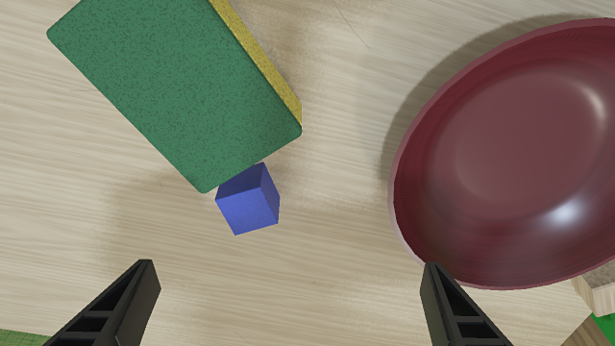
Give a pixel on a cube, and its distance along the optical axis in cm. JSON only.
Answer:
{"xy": [249, 200], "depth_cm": 21.4}

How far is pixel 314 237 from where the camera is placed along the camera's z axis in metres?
0.263

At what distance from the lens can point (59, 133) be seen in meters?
0.221

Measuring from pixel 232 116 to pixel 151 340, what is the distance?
0.730 ft

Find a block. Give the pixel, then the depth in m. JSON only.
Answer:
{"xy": [598, 288], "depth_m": 0.250}

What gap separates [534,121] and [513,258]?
84 mm

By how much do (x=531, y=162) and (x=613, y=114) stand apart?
45mm

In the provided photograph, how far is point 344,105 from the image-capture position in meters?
0.215

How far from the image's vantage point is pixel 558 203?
0.794ft

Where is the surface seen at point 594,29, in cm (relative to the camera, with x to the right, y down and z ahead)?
(11.8, -5.9, 16.7)

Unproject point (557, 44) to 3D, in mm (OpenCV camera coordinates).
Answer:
(111, -57, 181)

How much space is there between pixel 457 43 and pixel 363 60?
0.046 m

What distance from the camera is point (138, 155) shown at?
229 mm

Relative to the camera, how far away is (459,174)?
23.4cm

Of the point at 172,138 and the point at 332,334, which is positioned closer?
the point at 172,138

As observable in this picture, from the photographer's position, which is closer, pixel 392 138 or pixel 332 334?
pixel 392 138

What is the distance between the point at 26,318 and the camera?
0.299m

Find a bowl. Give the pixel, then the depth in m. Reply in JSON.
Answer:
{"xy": [515, 162], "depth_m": 0.230}

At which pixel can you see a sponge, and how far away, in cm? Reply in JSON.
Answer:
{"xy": [184, 81], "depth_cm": 17.2}

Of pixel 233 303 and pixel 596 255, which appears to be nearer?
pixel 596 255

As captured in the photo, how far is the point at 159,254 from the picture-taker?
0.268 m
